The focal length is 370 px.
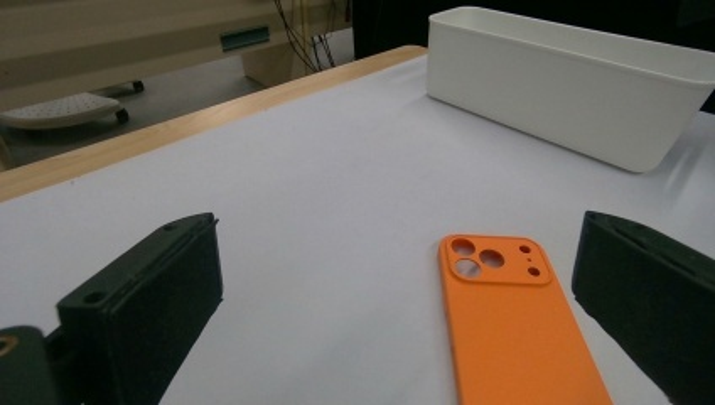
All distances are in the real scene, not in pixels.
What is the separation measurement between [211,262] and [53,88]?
1409mm

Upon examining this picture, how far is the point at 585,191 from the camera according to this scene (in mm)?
328

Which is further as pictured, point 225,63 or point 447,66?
point 225,63

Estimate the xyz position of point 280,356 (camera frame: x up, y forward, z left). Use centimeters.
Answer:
(-8.8, 20.8, 4.4)

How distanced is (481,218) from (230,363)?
212 millimetres

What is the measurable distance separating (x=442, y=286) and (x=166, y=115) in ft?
5.891

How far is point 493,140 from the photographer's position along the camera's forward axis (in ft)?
1.295

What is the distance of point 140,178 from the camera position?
13.29 inches

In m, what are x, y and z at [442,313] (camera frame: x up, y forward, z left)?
(-0.070, 0.231, -0.054)

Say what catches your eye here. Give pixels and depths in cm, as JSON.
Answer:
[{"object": "bin", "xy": [565, 80], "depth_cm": 34.6}, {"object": "case", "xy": [515, 318], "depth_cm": 21.6}]

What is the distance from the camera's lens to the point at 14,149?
1460mm

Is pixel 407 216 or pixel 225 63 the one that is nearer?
pixel 407 216

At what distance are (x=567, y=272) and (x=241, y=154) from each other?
0.304 meters

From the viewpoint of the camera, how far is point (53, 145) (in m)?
1.487

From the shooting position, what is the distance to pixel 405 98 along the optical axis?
18.72 inches

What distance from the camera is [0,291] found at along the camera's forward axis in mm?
240

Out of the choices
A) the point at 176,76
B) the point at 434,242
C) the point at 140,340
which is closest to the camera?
the point at 140,340

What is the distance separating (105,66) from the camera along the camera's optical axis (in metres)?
1.170
